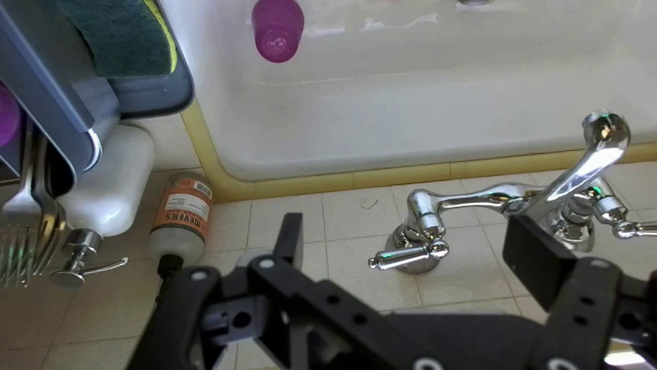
Operator: The spot at pixel column 432, row 26 vs the spot at pixel column 564, row 216: is the first one farther from the camera?
A. No B. Yes
Robot: B. Yes
Operator: Where along the depth axis is the spot at pixel column 581, row 102, counting from the camera?
A. 1.174 metres B. 2.221 metres C. 0.621 metres D. 0.328 metres
Robot: C. 0.621 metres
Operator: Is the gap between the camera and the spot at pixel column 8, row 36 smaller than 0.6 metres?
A. Yes B. No
Robot: A. Yes
Operator: Could you tell me how far apart the spot at pixel column 432, row 26 and the spot at pixel column 564, row 216 really are?
A. 0.868 metres B. 0.340 metres C. 0.213 metres D. 0.543 metres
Robot: B. 0.340 metres
Operator: Guess how far the spot at pixel column 111, row 260 is from the lens.
A. 0.514 metres B. 1.074 metres C. 2.241 metres
Robot: A. 0.514 metres
Operator: Quick sanity check: the spot at pixel column 417, row 269 more than 1 metre out from the camera?
A. No B. Yes
Robot: A. No
Operator: Let me know the depth of the spot at pixel column 621, row 302.
A. 0.296 metres B. 0.107 metres C. 0.178 metres D. 0.064 metres
Robot: B. 0.107 metres
